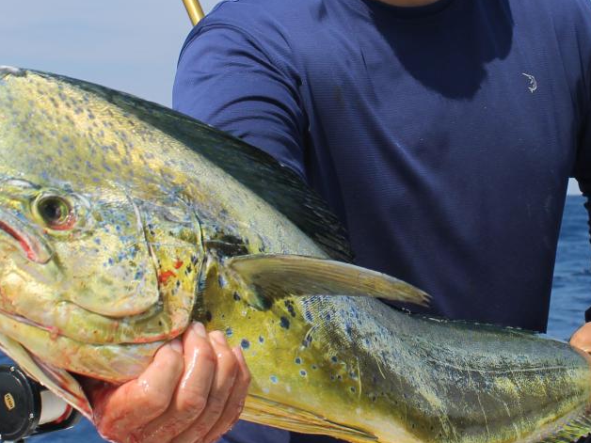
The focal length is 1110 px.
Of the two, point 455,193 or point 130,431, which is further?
point 455,193

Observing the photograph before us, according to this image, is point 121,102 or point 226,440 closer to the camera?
point 121,102

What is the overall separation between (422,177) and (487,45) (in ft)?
1.35

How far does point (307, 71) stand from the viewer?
224 cm

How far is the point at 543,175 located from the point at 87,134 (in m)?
1.36

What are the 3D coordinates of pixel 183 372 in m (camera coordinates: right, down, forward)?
(-0.14, 0.19, 1.38)

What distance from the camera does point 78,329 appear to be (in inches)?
52.5

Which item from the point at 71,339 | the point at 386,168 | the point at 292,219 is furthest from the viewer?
the point at 386,168

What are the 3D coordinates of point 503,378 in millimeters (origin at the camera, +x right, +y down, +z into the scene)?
(370, 278, 1987)

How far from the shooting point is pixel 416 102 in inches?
92.7

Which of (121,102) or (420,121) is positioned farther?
(420,121)

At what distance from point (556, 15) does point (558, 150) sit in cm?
36

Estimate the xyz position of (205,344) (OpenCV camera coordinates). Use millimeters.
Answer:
(-112, 154, 1403)

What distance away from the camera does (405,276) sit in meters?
2.34

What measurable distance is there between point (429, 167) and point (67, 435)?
758cm

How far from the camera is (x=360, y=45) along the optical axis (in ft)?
7.70

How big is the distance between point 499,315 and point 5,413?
116cm

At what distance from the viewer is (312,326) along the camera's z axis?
5.07 ft

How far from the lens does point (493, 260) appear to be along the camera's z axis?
7.91 feet

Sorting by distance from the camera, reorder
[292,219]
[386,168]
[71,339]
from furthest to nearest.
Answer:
[386,168], [292,219], [71,339]

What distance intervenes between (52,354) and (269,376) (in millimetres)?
308

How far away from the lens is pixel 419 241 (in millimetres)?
2326

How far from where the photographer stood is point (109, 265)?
1.34 m
